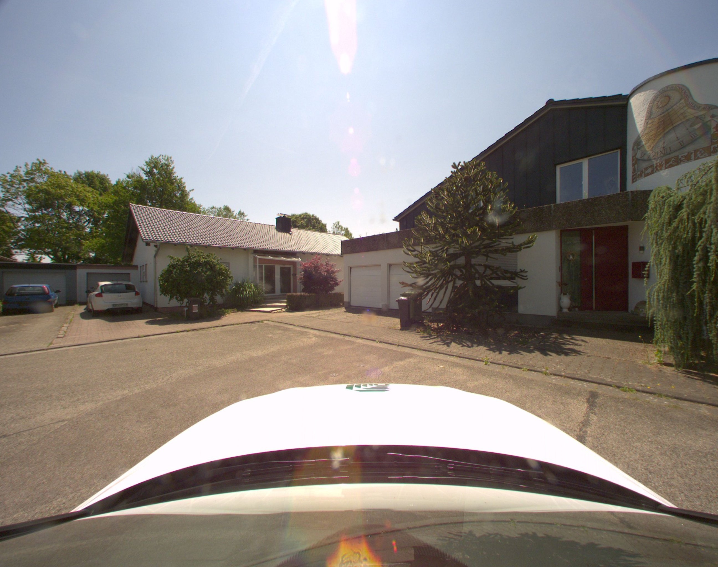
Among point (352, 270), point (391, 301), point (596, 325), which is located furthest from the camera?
point (352, 270)

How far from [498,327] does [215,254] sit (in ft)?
49.3

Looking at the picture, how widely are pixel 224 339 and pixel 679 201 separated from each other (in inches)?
375

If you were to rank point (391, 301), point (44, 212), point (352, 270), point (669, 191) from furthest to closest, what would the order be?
point (44, 212) > point (352, 270) > point (391, 301) > point (669, 191)

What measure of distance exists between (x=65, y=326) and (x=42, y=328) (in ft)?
2.10

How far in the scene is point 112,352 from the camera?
6.18 m

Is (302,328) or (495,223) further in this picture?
(302,328)

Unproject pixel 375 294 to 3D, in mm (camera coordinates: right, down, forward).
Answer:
(559, 626, 13298)

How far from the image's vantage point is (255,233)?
1908 cm

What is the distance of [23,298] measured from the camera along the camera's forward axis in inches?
523

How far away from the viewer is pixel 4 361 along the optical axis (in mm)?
5520

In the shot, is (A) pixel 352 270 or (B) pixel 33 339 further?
(A) pixel 352 270

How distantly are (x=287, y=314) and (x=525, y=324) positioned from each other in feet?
32.7

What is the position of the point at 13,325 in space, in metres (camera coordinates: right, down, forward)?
(-13.06, 1.61, 10.01)

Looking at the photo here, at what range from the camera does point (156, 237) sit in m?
13.3

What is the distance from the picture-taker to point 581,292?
8.22 m

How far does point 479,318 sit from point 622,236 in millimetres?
4794

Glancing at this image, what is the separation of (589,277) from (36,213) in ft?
188

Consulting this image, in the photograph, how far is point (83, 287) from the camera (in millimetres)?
18204

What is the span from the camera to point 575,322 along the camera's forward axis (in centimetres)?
750

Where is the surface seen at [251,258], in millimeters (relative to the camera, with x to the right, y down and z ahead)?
(-6971, -1463, 16706)

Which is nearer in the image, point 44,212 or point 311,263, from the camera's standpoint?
point 311,263

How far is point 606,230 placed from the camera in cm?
801
